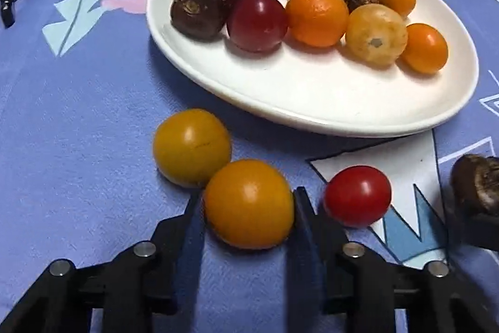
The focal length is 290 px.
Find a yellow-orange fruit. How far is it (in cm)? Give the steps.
Location: (191, 145)
Edges: (162, 175), (219, 119)
Size in the image = √((219 - 162)² + (175 - 119)²) = 80 px
Actual size ≈ 3.5 cm
Depth = focal length × actual size / size in the image = 290 × 3.5 / 80 = 12.7 cm
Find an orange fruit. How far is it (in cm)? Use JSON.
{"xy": [248, 202], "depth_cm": 10.2}
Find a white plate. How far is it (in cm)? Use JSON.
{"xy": [322, 97], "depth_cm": 16.6}
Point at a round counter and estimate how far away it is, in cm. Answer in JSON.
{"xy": [18, 121], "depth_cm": 16.1}
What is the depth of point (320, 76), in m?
0.18
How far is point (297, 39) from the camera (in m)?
0.20
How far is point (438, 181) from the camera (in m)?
0.14
